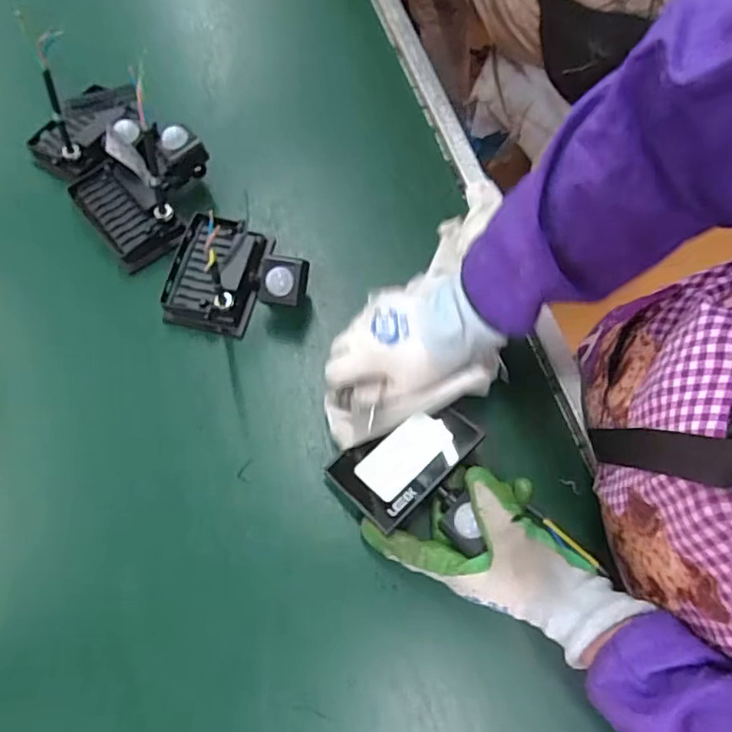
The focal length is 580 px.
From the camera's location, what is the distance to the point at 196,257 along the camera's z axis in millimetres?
530

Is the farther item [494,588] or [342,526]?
[342,526]

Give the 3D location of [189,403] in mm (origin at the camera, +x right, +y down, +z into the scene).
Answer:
(-162, 35, 529)

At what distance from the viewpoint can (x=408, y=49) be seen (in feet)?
2.180

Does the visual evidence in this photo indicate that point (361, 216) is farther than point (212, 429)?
Yes

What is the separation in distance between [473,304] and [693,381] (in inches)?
6.32

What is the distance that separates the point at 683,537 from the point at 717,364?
9.3 centimetres

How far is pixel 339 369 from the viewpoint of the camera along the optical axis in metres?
0.462

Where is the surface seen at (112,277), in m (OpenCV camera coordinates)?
(-0.246, -0.086, 0.557)

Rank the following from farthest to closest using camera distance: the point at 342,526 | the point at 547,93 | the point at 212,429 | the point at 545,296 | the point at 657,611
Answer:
the point at 547,93
the point at 212,429
the point at 342,526
the point at 545,296
the point at 657,611

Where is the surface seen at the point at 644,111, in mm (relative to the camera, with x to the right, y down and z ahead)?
(149, -136, 308)

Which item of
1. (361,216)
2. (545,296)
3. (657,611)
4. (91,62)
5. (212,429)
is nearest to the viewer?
(657,611)

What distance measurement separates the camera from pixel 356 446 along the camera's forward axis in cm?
45.8

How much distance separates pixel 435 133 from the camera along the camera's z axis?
2.058ft

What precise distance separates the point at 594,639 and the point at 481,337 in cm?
21.2

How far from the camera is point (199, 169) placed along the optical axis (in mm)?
562

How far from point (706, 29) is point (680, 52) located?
13 mm

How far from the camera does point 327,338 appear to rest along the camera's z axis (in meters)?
0.522

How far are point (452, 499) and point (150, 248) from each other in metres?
0.357

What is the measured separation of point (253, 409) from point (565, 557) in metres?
0.276

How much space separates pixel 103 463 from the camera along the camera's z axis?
0.544 metres

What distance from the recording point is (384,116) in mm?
662

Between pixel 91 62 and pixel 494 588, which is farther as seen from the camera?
pixel 91 62
